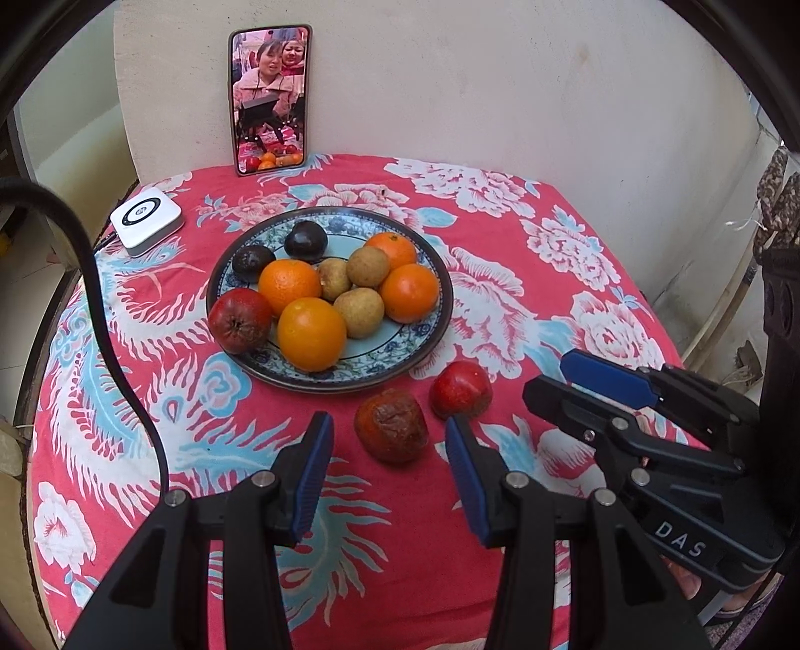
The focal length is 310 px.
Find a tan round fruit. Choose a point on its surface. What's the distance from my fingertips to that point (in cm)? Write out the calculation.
Where the fingertips would meet: pixel (386, 421), depth ≈ 13.1 cm
Tan round fruit: pixel (368, 265), depth ≈ 15.5 cm
Forward = object depth − fingertip depth = 15.5 − 13.1 = 2.4 cm
Right of the fingertips ≈ -0.9 cm
Down from the fingertips ≈ -7.5 cm
Distance = √(forward² + right² + down²) = √(2.4² + (-0.9)² + (-7.5)²) = 7.9 cm
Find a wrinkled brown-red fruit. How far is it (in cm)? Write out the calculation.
Pixel: (390, 423)
Edges: (376, 395), (407, 461)
Span in the image = √((407 − 376)² + (461 − 395)²) = 73 px
Physical span ≈ 3.1 cm
Depth = focal length × physical span / span in the image = 310 × 3.1 / 73 = 13.2 cm
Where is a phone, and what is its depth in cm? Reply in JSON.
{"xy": [262, 143], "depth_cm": 24.0}
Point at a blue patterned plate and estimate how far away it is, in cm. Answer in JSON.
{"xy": [395, 348], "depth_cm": 16.6}
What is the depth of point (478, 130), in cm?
29.0
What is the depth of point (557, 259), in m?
0.25
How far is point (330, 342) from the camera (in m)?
0.14
